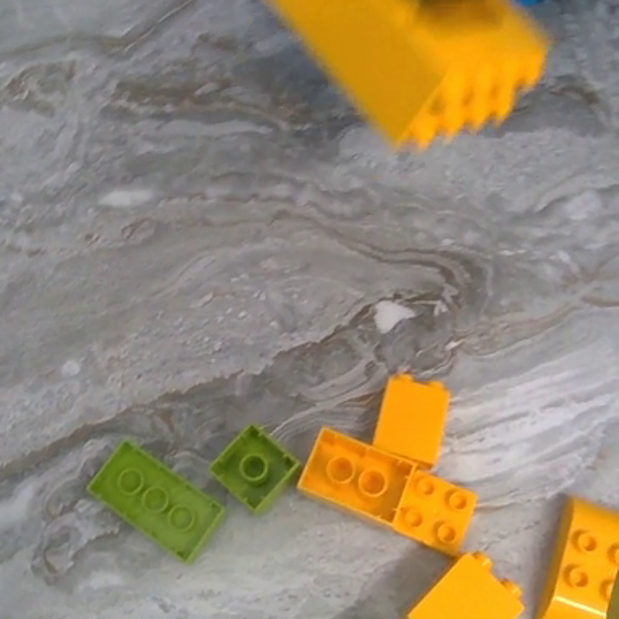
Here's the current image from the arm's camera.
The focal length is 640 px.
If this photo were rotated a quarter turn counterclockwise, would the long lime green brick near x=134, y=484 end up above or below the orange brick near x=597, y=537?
Below.
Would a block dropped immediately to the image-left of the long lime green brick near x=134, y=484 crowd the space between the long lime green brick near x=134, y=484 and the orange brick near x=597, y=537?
No.
